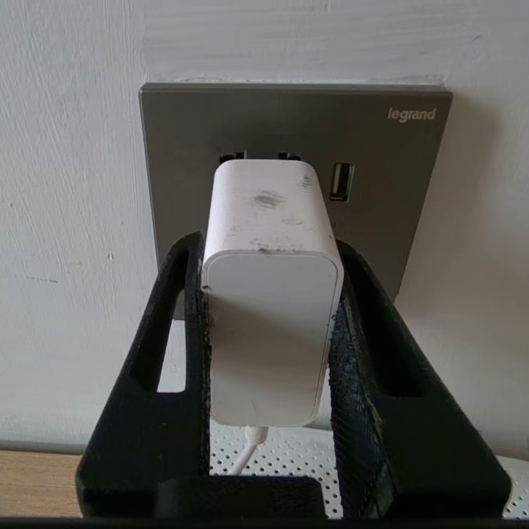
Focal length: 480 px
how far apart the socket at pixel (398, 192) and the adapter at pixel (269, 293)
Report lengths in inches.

roughly 2.5 in

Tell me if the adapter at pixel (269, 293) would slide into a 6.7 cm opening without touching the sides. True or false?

true

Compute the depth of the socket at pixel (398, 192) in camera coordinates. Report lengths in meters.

roughly 0.141 m

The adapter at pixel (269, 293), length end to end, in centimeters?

roughly 7.2 cm

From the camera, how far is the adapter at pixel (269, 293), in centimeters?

roughly 10.3 cm

